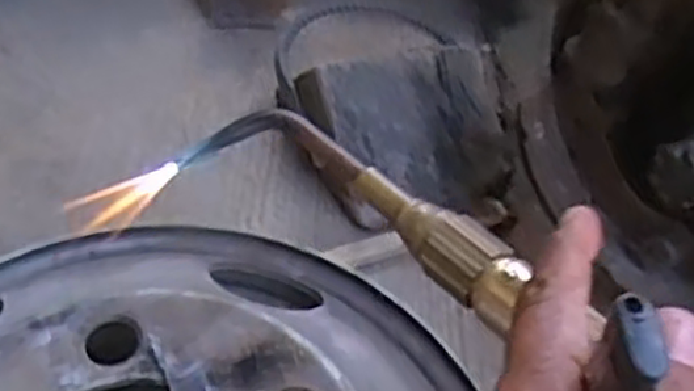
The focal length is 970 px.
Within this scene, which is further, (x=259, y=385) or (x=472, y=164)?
(x=472, y=164)

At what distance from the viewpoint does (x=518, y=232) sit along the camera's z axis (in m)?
0.928

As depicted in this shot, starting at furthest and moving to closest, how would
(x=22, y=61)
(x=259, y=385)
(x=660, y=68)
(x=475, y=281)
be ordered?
1. (x=22, y=61)
2. (x=660, y=68)
3. (x=259, y=385)
4. (x=475, y=281)

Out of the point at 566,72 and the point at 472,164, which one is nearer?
the point at 566,72

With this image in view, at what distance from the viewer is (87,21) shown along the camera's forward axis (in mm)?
1108

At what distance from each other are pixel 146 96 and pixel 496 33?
15.87 inches

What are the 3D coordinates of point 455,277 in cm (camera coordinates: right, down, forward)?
(3.8, 2.9, 34.5)

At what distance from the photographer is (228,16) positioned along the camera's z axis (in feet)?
3.706

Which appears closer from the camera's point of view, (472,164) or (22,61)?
(472,164)

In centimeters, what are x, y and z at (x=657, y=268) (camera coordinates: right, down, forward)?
(24.6, 5.8, 79.7)

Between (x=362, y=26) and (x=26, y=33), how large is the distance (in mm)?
390

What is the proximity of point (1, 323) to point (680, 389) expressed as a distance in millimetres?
429

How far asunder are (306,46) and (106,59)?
228mm

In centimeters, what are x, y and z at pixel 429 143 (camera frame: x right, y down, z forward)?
(7.6, -4.9, 91.0)

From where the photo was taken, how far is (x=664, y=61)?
73.7cm

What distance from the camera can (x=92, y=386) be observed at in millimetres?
553

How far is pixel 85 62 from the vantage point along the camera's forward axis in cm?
106.5

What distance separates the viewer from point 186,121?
101.5 centimetres

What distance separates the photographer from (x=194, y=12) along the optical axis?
1130 mm

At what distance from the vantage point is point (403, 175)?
911 mm

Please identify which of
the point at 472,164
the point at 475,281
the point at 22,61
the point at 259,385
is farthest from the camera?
the point at 22,61

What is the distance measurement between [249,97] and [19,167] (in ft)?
0.838

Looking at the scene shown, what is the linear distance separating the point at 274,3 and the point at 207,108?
18.0 cm
